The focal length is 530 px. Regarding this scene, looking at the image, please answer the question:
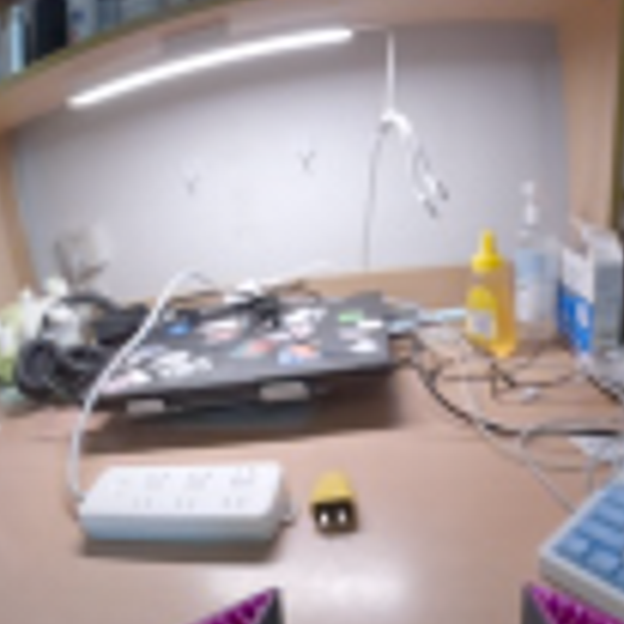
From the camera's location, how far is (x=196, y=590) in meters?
0.336

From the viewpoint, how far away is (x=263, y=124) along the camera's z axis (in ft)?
2.940

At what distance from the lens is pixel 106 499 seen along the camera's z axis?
410 millimetres

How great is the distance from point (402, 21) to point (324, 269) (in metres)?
0.464

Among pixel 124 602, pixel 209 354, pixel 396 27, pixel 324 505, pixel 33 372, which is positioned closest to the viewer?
pixel 124 602

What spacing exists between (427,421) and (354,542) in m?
0.181

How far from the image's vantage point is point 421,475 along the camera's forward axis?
1.395ft

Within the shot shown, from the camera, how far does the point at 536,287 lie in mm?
647

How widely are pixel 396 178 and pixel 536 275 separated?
34.2 cm

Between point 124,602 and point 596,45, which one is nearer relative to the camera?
point 124,602

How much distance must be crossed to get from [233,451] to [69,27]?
560 mm

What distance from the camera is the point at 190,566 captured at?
1.184 ft

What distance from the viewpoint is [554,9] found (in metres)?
0.556

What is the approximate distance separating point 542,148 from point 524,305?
13.95 inches

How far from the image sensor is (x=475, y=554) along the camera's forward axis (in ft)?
1.071

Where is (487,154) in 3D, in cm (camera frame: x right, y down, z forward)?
(29.2, -28.1, 85.6)

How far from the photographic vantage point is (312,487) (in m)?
0.437

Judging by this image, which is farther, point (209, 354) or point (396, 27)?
point (396, 27)

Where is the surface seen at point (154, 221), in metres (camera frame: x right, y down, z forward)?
(-0.303, -0.179, 0.977)

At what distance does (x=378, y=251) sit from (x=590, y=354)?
462 mm

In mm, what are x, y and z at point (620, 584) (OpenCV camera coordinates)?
(179, 157, 242)

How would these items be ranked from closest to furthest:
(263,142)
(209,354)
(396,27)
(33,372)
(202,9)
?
(202,9) → (209,354) → (33,372) → (396,27) → (263,142)

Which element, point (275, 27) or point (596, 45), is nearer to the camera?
point (596, 45)
